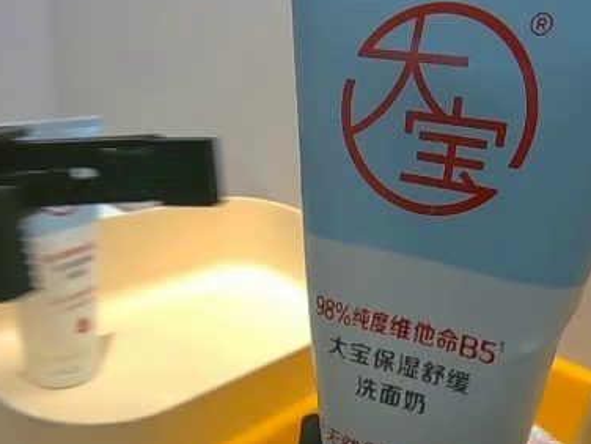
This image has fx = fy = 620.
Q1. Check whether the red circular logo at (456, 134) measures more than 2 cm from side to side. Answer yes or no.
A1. Yes

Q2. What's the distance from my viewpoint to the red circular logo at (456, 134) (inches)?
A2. I'd say 4.3 in.

